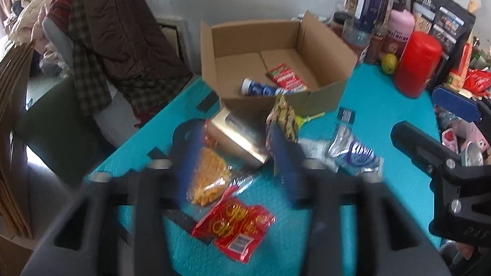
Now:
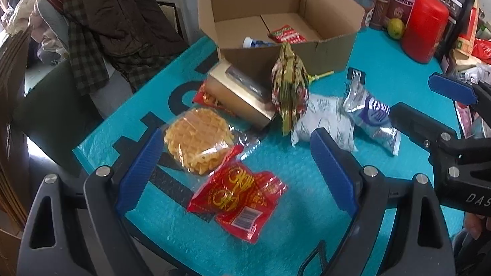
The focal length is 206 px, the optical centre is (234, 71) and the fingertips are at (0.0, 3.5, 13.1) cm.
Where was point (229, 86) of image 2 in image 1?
[228, 134]
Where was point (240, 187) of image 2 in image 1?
[236, 218]
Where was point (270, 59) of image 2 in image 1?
[265, 107]
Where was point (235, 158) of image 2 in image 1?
[232, 194]
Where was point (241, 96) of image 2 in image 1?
[238, 142]
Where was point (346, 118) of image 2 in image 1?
[331, 161]
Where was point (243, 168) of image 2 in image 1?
[239, 203]
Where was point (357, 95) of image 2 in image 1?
[342, 140]
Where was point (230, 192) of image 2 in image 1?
[227, 222]
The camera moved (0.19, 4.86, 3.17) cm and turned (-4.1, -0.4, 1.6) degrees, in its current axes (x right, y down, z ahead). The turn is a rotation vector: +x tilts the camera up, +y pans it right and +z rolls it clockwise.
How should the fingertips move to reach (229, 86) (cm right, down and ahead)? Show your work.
Same point in image 1: (228, 134)
Lens distortion: small
With the camera's turn undone = (228, 134) rotated by (4.1, 0.4, -1.6) degrees = (231, 118)
Shift in y = 118 - 86 = 32 px
Pixels from centre = 118 - 71 = 47 px
Depth = (focal length * move down - pixels from centre * move ahead) / shift = (206 * 4.86 - 47 * 3.17) / 32 = (1001.16 - 148.99) / 32 = 852.17 / 32 = 26.6 cm
Right of the camera = (x - centre x) * depth / focal length = (229 - 234) * 26.6 / 206 = -0.6 cm
Down from the camera = (y - centre y) * depth / focal length = (86 - 71) * 26.6 / 206 = 1.9 cm
Offset = (right, down, depth) - fingertips = (-0.6, 1.9, 26.6) - (0.0, 3.5, 13.1) = (-0.6, -1.6, 13.5) cm
Between the fingers? no
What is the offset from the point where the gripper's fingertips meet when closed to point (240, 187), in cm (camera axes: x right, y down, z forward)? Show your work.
Same point in image 1: (236, 218)
Lens distortion: too large to triangulate
Depth by eye ~ 19.5 cm
Right of the camera ~ 0.6 cm
Down from the camera ~ 12.4 cm
Offset = (right, down, depth) - fingertips = (0.6, 12.4, 19.5) - (0.0, 3.5, 13.1) = (0.6, 8.9, 6.4) cm
Between the fingers? no
